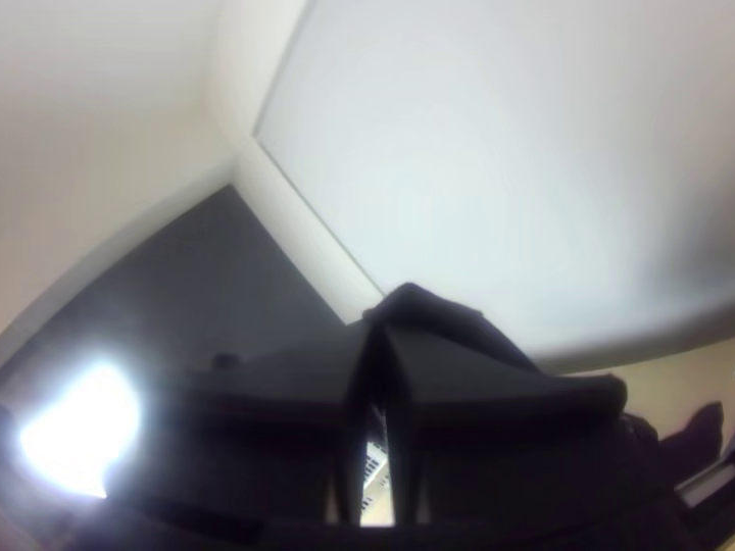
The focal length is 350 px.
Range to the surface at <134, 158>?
1.293 meters.
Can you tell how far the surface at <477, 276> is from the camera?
1.050 meters.
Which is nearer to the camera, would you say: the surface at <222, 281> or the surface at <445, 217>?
The surface at <445, 217>.
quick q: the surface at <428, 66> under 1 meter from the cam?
Yes.
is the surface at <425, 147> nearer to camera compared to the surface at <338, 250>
Yes.
